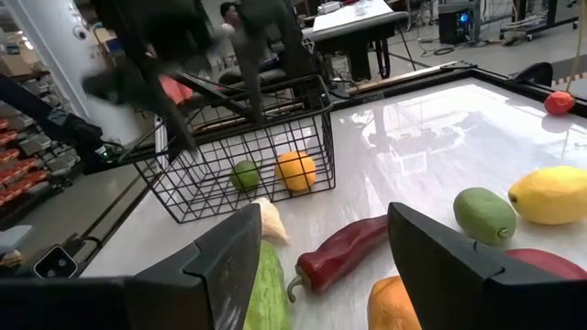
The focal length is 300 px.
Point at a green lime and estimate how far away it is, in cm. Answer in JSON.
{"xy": [245, 173], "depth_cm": 45.1}
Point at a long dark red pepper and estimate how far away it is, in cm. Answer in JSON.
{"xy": [326, 264], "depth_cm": 26.0}
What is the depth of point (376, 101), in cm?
69.9
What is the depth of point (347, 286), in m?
0.269
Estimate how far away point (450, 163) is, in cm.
39.9
